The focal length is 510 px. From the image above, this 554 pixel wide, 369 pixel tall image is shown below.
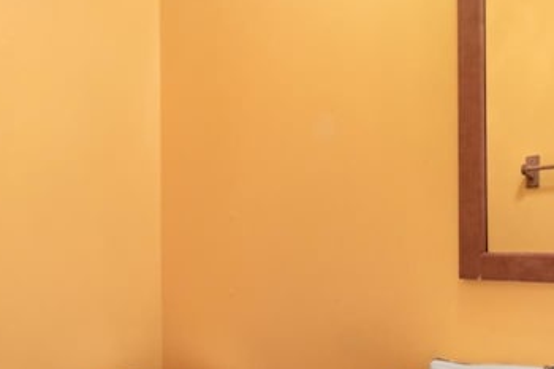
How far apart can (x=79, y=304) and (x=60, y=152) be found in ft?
1.52

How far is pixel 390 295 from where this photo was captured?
104cm

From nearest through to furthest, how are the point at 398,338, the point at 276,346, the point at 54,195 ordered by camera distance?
the point at 398,338, the point at 276,346, the point at 54,195

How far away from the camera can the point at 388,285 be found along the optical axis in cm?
105

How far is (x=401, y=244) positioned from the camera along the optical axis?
1.04 metres

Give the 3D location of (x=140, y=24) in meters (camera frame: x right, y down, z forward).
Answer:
(-0.44, -0.51, 1.77)

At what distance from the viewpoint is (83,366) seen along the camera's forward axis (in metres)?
1.55

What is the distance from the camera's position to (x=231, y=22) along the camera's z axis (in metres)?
1.51

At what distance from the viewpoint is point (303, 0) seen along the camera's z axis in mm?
1304

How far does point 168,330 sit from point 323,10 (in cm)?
111

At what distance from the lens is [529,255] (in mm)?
841

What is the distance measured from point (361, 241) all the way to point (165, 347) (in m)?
0.92

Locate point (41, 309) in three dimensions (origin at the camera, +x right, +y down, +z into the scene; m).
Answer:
(-0.68, 0.37, 1.49)

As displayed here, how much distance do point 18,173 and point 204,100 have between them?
1.86ft

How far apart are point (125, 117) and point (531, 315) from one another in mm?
1349

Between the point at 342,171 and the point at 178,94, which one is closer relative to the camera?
the point at 342,171

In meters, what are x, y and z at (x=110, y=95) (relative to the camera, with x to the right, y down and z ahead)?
(-0.53, -0.27, 1.69)

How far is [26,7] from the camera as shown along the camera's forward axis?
156 cm

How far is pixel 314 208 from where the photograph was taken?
3.99 feet

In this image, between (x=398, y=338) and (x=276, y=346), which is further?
(x=276, y=346)

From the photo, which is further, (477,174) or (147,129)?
(147,129)

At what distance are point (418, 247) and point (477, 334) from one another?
0.20 meters

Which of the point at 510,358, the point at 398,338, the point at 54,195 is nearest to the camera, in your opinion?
the point at 510,358
